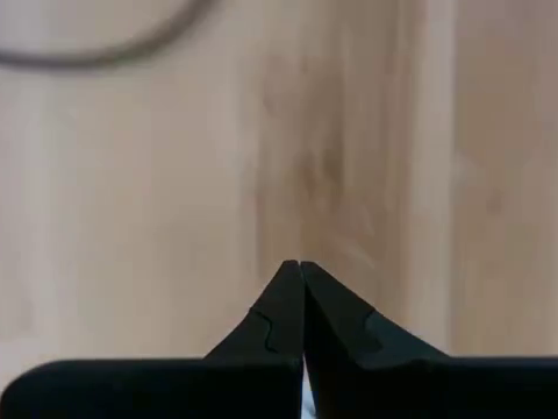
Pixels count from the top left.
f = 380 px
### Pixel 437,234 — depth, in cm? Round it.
I'd say 17 cm.

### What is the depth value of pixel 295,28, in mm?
It's roughly 170 mm from the lens.

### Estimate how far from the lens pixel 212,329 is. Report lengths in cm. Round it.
Around 18 cm.

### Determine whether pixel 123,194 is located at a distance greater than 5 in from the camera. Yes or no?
Yes.

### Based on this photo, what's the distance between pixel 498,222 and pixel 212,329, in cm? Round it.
14 cm

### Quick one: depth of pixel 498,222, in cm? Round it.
About 17 cm from the camera.

